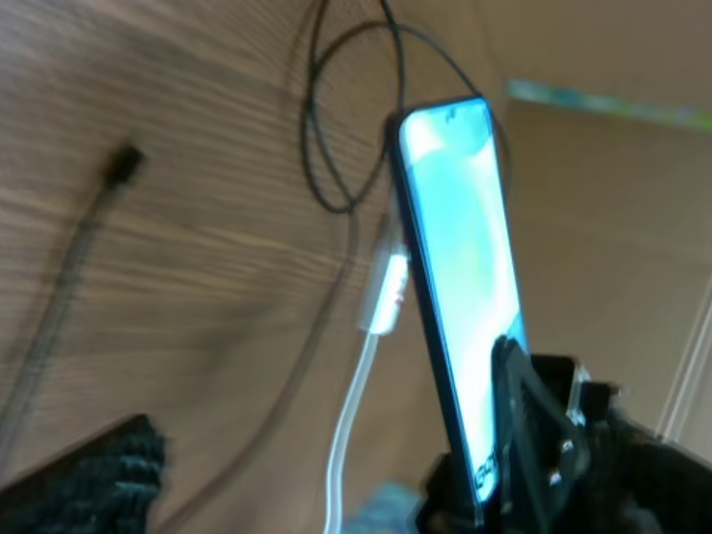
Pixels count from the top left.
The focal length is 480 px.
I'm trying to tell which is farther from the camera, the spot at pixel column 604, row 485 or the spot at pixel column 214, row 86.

the spot at pixel column 214, row 86

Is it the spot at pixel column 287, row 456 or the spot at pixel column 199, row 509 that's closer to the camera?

the spot at pixel column 199, row 509

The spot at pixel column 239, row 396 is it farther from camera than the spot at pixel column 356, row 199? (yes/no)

no

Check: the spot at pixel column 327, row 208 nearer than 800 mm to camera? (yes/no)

yes

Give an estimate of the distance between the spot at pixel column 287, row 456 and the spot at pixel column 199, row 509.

around 132 mm

